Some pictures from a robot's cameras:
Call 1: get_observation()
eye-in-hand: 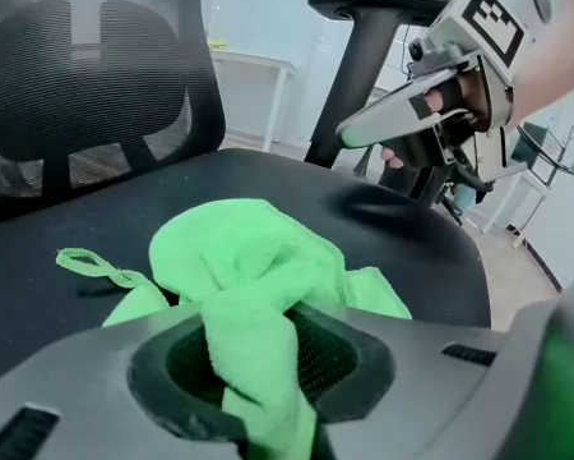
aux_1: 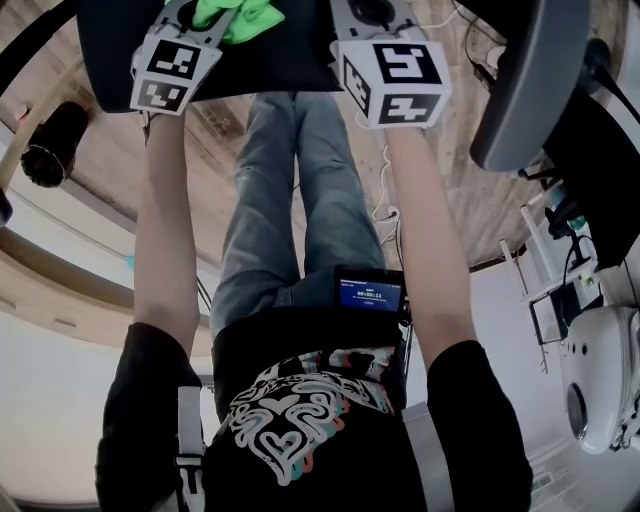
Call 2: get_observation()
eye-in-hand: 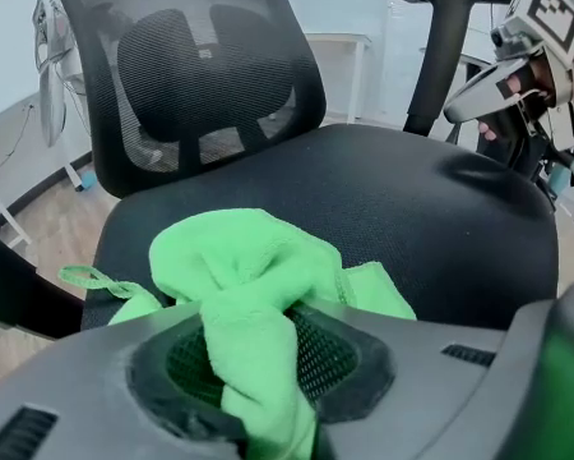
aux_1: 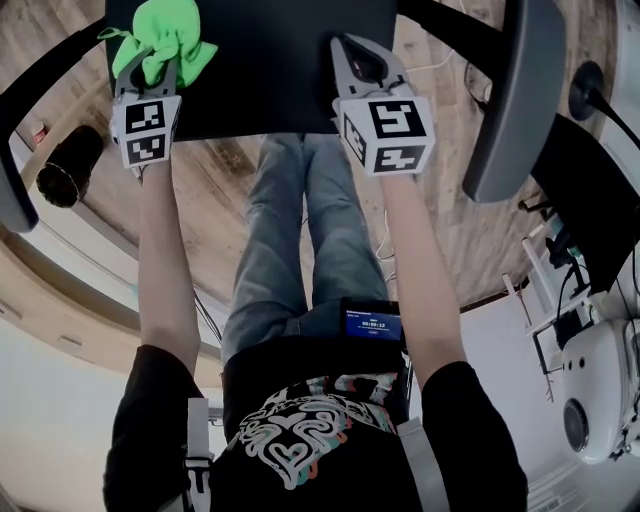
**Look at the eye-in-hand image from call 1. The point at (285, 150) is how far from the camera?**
184.7 centimetres

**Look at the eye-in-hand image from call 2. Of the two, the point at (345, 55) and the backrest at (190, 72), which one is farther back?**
the point at (345, 55)

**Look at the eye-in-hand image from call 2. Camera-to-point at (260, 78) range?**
31.1 centimetres

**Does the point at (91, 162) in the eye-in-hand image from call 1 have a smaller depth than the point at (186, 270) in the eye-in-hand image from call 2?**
no

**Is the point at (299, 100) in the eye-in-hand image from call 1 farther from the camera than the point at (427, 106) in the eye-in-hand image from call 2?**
yes

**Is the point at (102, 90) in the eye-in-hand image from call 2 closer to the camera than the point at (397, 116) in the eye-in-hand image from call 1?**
no

